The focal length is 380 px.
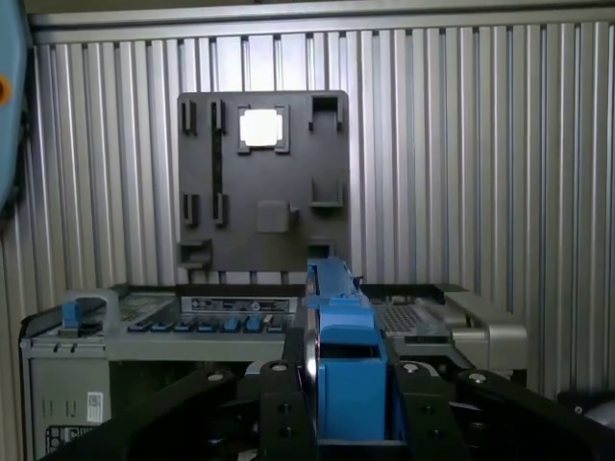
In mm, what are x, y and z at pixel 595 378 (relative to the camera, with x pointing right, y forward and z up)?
(361, 473, -181)

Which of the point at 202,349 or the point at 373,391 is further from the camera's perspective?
the point at 202,349

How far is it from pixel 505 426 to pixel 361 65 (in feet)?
1.437

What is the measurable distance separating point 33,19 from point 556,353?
773 millimetres

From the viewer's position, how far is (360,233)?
46.7cm

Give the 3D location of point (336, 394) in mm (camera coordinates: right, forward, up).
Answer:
(9, 114, -48)

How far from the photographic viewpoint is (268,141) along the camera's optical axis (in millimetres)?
445

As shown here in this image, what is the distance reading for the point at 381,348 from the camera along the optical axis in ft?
0.406

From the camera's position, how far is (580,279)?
463mm

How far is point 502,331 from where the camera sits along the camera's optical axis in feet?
0.987

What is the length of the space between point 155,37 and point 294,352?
471mm

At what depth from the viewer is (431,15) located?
45.1 cm

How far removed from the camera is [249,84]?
0.461m

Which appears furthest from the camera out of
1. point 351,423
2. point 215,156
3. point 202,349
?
point 215,156

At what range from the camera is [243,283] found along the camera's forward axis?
0.474m

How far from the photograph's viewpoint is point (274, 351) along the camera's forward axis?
305 millimetres

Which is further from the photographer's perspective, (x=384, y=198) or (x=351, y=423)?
(x=384, y=198)

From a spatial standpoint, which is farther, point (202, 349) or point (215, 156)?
point (215, 156)

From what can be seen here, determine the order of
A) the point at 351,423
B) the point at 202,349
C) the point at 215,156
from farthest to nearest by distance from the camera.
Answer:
the point at 215,156 → the point at 202,349 → the point at 351,423

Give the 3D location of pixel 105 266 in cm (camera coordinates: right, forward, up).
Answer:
(-25.7, 47.8, -4.0)

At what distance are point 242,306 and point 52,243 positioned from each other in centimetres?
25.9

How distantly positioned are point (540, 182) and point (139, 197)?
19.42 inches

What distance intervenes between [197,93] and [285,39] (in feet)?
0.411
